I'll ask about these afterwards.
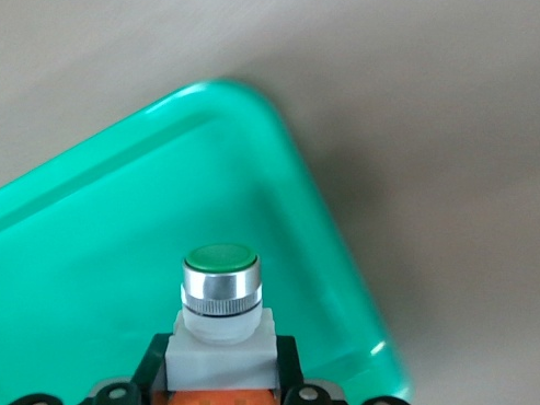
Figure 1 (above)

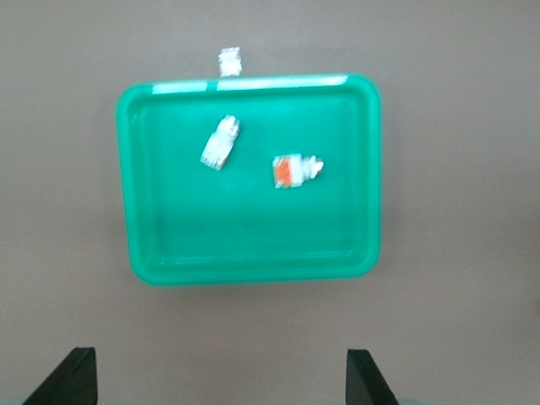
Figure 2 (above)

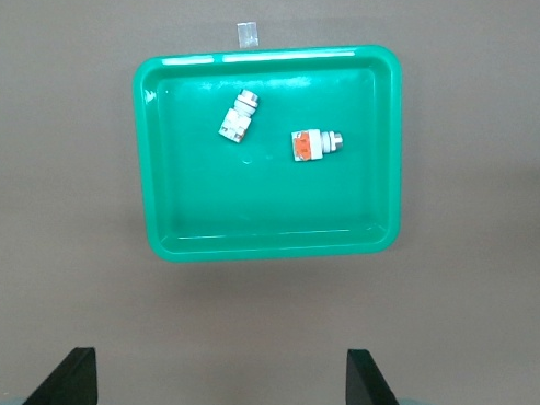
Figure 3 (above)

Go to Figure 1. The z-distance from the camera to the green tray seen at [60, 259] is 10.6 in.
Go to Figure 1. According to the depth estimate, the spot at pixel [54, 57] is 8.9 in from the camera.
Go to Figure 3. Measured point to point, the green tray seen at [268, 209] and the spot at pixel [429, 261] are 9.5 in apart.
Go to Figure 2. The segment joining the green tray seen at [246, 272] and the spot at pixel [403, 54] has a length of 13.7 in.
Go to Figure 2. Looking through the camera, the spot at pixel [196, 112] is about 21.4 in away.
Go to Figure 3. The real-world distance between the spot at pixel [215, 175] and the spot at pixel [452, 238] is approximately 13.4 in.
